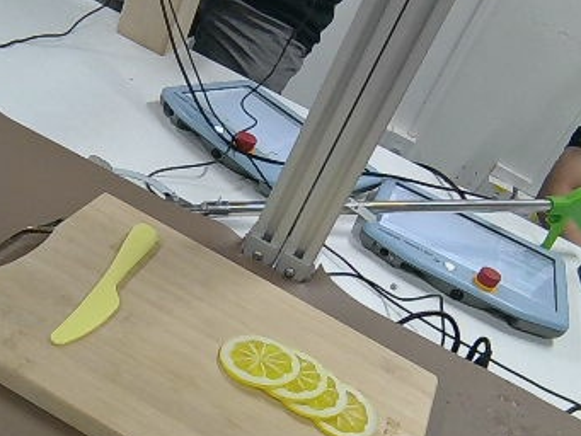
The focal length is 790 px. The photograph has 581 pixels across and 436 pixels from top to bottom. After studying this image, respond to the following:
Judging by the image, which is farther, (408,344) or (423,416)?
(408,344)

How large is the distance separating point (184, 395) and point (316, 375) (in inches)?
4.19

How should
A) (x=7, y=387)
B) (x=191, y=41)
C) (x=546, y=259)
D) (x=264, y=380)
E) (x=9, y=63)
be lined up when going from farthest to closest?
(x=191, y=41) → (x=546, y=259) → (x=9, y=63) → (x=264, y=380) → (x=7, y=387)

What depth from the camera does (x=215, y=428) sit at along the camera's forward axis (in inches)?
19.88

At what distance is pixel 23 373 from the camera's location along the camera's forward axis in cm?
47.5

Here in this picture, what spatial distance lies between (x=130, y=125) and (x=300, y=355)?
589 mm

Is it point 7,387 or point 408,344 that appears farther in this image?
point 408,344

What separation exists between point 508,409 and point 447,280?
341 millimetres

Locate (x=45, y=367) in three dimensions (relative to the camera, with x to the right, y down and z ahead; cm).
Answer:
(-15.6, 9.5, 48.7)

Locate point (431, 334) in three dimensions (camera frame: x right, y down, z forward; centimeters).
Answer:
(16.0, 13.3, 89.9)

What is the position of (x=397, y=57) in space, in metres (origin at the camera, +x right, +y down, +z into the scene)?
(0.080, -0.120, 0.616)

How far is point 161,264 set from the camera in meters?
0.63

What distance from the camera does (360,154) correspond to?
0.65m

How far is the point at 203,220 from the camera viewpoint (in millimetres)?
733

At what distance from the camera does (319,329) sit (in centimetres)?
64.3

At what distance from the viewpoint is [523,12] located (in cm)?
241.0

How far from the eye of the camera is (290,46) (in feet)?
5.40

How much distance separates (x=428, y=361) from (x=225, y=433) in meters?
0.26

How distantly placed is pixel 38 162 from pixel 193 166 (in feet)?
1.16

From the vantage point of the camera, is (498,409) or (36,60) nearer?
(498,409)

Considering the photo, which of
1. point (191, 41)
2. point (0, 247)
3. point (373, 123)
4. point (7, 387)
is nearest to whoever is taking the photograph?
point (7, 387)

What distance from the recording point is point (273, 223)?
2.279 feet

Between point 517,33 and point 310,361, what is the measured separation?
81.04 inches
